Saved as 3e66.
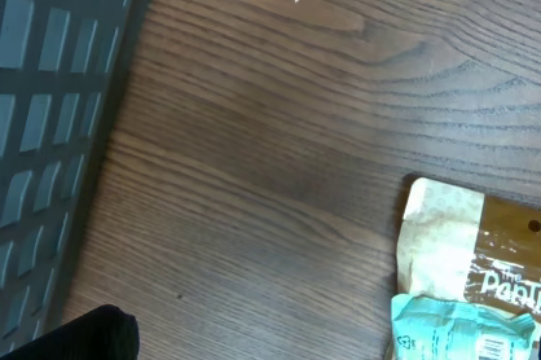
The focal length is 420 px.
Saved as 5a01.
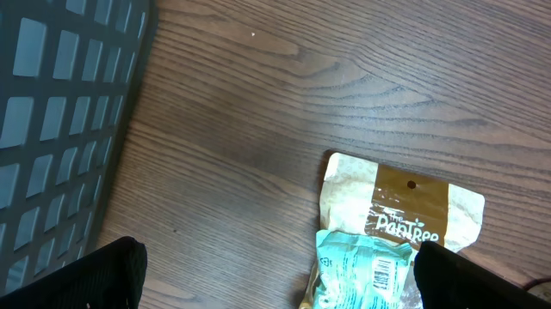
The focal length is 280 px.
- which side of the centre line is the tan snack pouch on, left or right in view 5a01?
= right
